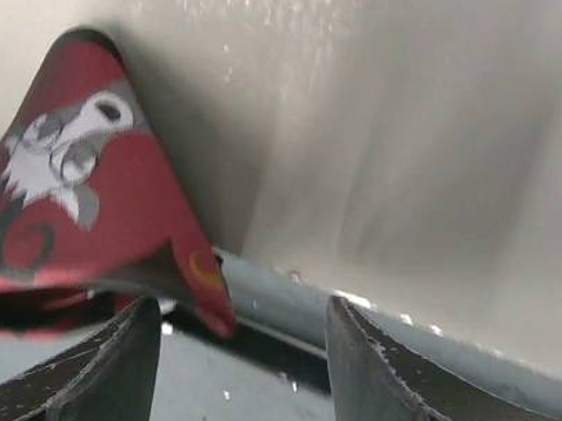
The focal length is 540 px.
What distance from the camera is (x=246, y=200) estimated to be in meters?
0.16

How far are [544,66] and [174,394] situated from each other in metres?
0.17

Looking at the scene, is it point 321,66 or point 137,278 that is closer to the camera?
point 137,278

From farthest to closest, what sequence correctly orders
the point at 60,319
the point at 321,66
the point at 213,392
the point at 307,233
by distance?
the point at 213,392 → the point at 60,319 → the point at 307,233 → the point at 321,66

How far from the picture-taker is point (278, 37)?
0.452 ft

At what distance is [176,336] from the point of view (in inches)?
7.86

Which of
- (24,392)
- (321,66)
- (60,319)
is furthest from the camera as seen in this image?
(60,319)

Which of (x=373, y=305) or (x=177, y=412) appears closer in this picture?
(x=373, y=305)

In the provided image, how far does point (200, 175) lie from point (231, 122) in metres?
0.02

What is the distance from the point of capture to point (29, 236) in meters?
0.12

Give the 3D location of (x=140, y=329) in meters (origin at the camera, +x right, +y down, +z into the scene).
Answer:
(-0.031, 0.026, 0.116)

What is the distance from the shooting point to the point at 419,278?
14.9 cm

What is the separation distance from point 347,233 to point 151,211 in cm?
5.6

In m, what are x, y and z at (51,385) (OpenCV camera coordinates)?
(-0.036, 0.027, 0.082)

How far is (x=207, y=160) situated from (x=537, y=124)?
0.09 metres

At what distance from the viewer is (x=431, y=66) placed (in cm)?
12.6

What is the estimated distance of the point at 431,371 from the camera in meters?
0.10

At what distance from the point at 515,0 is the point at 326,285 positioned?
0.289ft

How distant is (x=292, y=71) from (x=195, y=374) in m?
0.12

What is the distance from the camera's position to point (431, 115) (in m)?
0.13

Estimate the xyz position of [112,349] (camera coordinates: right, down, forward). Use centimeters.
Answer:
(-3.2, 2.6, 9.9)

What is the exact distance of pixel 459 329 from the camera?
0.15 metres

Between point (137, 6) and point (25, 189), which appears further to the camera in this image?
point (137, 6)
